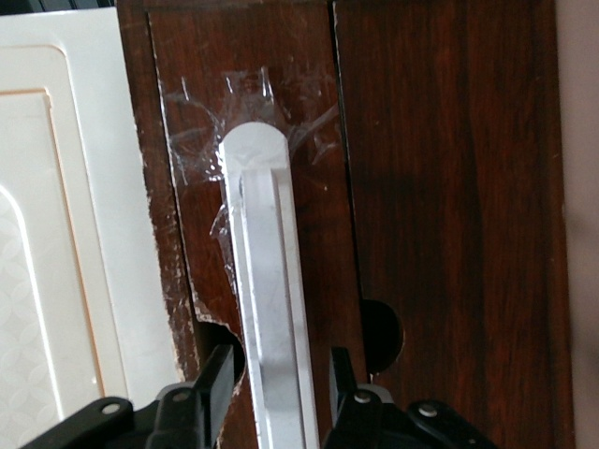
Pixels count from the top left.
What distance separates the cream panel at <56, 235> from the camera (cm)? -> 17.5 centimeters
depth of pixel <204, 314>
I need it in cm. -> 17.2 centimeters
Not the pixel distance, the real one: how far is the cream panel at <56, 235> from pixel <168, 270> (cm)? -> 5.9 centimeters
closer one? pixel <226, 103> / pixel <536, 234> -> Pixel <226, 103>
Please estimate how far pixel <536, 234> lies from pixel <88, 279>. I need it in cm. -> 23.0 centimeters
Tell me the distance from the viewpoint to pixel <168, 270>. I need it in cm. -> 16.9 centimeters
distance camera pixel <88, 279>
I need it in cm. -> 17.8 centimeters
